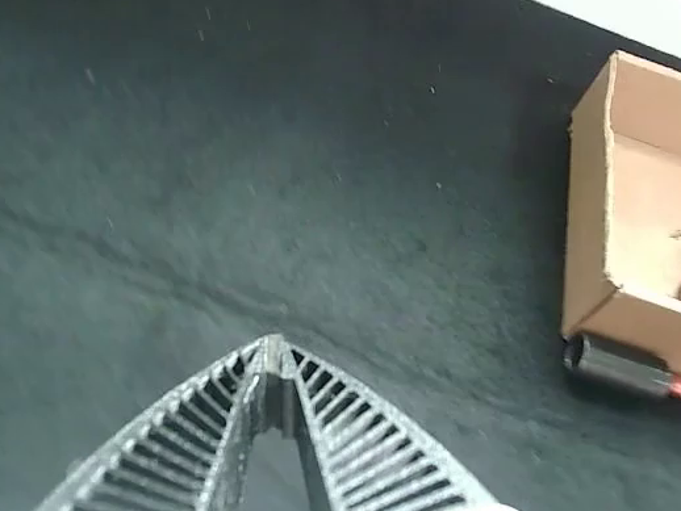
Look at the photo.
- Which is the far one, the spot at pixel (x=345, y=260) or the spot at pixel (x=309, y=49)?
- the spot at pixel (x=309, y=49)
- How far is the spot at pixel (x=310, y=321) from me, looking through this camera, in cm?
- 20.7 cm
- How far does the spot at pixel (x=523, y=221) sit from the spot at pixel (x=577, y=92), in cm?
- 10.7 cm
- closer to camera: the spot at pixel (x=577, y=92) or the spot at pixel (x=523, y=221)?
- the spot at pixel (x=523, y=221)
- For my depth test, please say which of the spot at pixel (x=614, y=111) and the spot at pixel (x=207, y=201) is the farther object.
- the spot at pixel (x=614, y=111)
